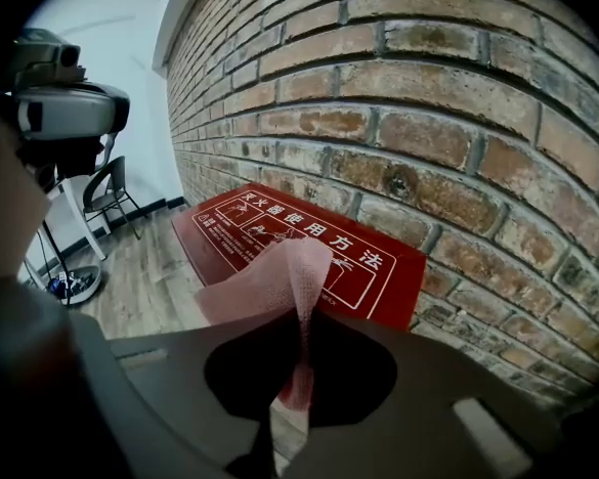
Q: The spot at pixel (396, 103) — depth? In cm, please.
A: Approximately 12.0 cm.
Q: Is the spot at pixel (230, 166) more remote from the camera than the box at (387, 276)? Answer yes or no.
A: Yes.
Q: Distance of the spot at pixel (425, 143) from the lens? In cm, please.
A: Approximately 12.2 cm.
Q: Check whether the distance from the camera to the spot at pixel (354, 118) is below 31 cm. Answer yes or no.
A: Yes.
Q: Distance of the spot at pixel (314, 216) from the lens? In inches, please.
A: Approximately 8.6 in.
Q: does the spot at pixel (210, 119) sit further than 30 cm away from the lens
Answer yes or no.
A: Yes.
